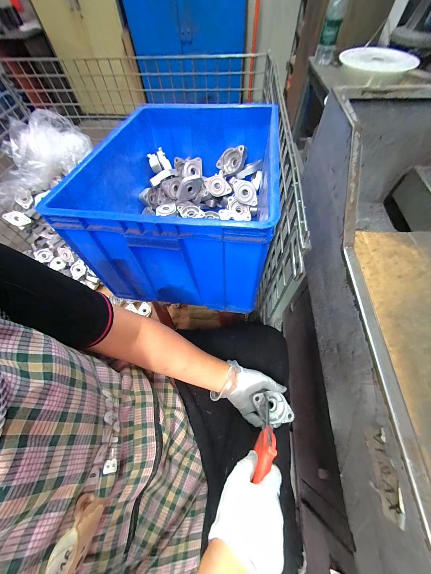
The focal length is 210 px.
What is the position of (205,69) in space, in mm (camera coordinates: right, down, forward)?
(-42, -893, 859)

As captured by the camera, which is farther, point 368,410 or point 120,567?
point 120,567

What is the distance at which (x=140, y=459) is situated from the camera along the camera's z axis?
0.296 metres

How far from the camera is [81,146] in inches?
41.75

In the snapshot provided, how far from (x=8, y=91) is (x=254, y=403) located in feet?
5.144

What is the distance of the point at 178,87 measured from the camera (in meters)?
0.875

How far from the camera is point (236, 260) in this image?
1.278 ft

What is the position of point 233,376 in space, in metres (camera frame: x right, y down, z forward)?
(0.037, 0.178, 0.415)

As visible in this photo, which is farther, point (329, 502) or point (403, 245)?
point (329, 502)

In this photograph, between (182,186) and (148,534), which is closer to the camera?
(148,534)

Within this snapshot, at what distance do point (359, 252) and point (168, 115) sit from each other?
66.4 centimetres

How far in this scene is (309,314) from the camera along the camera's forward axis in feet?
2.596

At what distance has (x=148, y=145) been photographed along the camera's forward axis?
661 mm

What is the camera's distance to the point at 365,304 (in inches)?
10.70

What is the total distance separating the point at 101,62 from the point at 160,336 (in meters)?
1.123

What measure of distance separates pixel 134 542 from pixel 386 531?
31.9cm

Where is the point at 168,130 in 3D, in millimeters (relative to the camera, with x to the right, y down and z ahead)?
(-152, -504, 674)

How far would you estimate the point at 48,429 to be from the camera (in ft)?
0.580

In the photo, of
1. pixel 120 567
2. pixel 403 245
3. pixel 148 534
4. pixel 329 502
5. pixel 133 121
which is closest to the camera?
pixel 120 567

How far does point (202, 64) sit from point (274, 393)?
3.953ft

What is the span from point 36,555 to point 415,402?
37.4 cm

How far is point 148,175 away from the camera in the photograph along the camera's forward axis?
2.193 feet

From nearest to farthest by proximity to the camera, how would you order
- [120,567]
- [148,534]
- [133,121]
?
[120,567], [148,534], [133,121]
